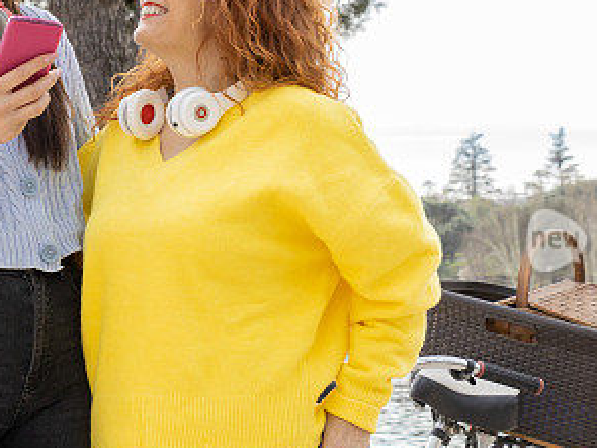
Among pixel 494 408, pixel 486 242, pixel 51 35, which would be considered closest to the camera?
pixel 51 35

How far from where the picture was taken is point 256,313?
6.86 feet

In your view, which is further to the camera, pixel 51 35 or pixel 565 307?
pixel 565 307

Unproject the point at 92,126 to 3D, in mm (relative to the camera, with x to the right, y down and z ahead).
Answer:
(-346, -163, 2390)

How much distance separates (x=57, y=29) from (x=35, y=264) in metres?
0.34

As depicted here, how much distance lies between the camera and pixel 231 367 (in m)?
2.07

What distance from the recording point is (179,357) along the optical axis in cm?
207

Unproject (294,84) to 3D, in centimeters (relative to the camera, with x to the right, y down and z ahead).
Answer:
(-1, -21, 219)

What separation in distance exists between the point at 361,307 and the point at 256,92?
359 mm

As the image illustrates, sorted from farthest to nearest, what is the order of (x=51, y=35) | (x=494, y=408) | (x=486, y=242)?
(x=486, y=242) > (x=494, y=408) > (x=51, y=35)

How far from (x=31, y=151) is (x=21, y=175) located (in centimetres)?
5

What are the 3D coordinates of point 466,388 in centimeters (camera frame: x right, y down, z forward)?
(37, 36, 319)

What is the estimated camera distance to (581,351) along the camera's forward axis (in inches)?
126

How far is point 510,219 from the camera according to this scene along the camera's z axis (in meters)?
77.1

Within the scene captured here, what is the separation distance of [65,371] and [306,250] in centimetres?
40

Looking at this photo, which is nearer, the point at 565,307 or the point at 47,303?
the point at 47,303

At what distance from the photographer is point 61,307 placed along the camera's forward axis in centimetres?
206

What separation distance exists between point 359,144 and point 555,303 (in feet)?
4.38

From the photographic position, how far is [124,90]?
7.85ft

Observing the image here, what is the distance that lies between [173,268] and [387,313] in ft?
1.06

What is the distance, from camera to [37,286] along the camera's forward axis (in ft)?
6.60

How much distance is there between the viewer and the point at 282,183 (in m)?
2.06
